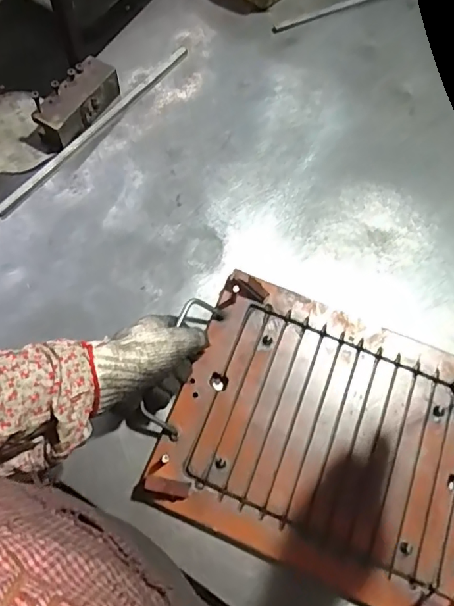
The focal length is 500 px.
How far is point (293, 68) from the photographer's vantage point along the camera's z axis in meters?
0.693

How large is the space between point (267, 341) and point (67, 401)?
23.1cm

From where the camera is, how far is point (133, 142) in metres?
0.647

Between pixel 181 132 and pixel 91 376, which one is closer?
pixel 91 376

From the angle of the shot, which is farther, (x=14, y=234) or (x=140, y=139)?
(x=140, y=139)

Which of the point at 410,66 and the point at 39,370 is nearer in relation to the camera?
the point at 39,370

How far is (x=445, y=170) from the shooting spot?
26.19 inches

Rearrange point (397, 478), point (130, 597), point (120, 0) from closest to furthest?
1. point (130, 597)
2. point (397, 478)
3. point (120, 0)

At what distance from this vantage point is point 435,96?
0.704 metres

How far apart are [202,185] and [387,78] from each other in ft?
1.020

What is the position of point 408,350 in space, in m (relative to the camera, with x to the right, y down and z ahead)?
(0.192, 0.049, 0.553)

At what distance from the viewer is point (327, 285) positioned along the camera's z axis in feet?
1.894

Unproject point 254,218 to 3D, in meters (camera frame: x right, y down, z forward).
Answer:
(0.034, -0.103, 0.610)

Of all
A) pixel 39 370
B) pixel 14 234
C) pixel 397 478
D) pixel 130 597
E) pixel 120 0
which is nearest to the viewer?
pixel 130 597

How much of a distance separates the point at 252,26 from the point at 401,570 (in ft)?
2.320

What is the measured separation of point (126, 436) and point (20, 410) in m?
0.168

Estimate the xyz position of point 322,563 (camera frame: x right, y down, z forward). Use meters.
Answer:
(0.085, 0.235, 0.486)

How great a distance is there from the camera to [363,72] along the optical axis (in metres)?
0.691

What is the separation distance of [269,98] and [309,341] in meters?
0.343

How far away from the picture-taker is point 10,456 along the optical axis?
0.414 metres

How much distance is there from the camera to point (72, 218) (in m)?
0.590

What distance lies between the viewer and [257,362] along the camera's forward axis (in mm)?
535

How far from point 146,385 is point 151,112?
0.395 metres
